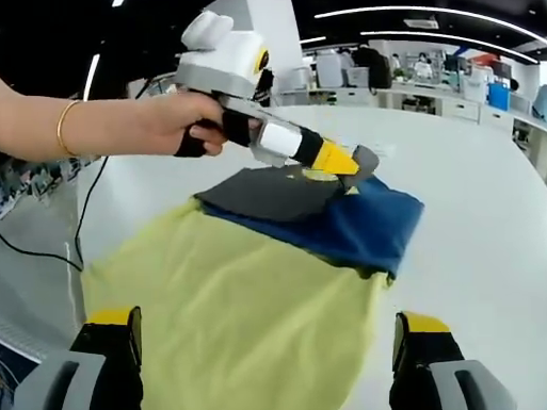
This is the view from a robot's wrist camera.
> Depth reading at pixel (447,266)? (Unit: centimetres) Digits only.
16.8
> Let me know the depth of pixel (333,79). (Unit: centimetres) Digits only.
224.2
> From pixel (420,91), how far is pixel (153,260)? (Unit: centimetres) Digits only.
273.3
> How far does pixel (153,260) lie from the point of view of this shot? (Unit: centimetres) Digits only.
26.2
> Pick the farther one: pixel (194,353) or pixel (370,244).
pixel (370,244)
